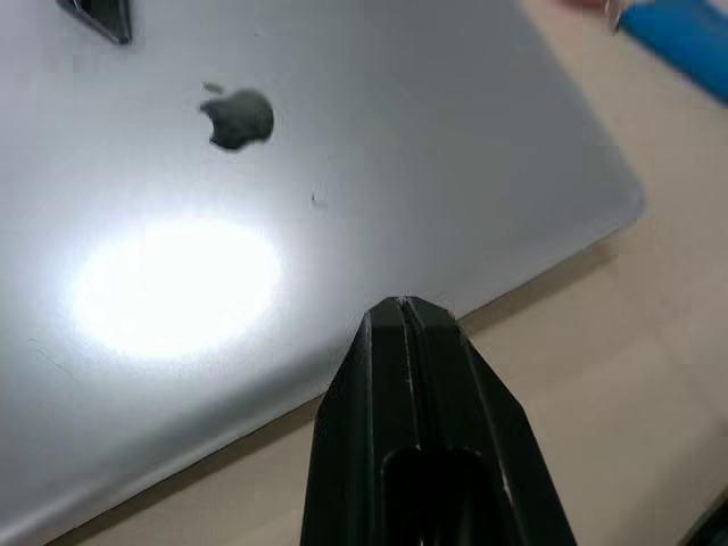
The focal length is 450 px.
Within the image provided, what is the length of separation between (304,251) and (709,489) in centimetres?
17.0

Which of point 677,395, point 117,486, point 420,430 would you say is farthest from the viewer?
point 677,395

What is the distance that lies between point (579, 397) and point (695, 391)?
5.5 cm

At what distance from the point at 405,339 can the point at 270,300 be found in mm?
46

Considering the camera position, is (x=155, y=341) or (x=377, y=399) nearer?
(x=377, y=399)

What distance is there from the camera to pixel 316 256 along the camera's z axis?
0.380ft

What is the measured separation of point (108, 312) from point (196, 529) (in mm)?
56

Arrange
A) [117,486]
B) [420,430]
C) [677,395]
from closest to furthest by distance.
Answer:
[420,430] → [117,486] → [677,395]

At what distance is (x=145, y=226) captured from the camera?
11.0 centimetres

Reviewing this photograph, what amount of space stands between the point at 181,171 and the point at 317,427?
0.266 ft

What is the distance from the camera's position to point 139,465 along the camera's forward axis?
0.098 m

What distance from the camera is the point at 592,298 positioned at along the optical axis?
0.609ft

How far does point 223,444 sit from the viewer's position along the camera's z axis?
10.2 centimetres

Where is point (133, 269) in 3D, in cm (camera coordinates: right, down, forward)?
(-5.5, 0.0, 10.7)

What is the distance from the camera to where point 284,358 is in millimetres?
106

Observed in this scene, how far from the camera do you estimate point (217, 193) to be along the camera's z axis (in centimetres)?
11.7

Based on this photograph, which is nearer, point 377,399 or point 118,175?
point 377,399

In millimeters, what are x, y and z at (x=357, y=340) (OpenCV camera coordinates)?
(-1, 13, 81)

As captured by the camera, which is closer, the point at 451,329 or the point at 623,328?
the point at 451,329

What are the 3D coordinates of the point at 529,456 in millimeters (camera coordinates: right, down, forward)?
(23, 26, 62)

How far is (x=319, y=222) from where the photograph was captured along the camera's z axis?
0.119m

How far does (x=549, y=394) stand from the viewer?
0.163m

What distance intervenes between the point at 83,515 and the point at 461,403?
88 mm
